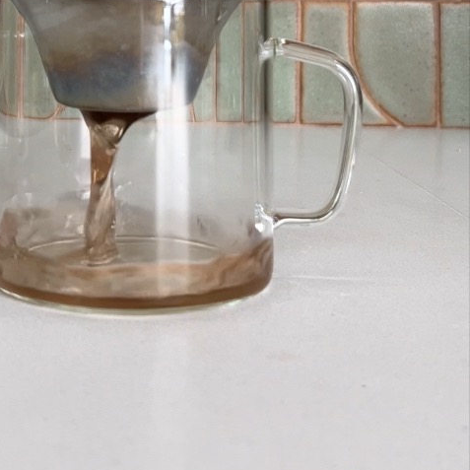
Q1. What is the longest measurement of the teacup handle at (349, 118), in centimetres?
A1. The overall length of the teacup handle at (349, 118) works out to 4.9 cm.

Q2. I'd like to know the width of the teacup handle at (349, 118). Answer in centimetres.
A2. Measured across, the teacup handle at (349, 118) comes to 3.2 cm.

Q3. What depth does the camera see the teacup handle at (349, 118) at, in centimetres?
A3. Looking through the camera, the teacup handle at (349, 118) is about 50.4 cm away.

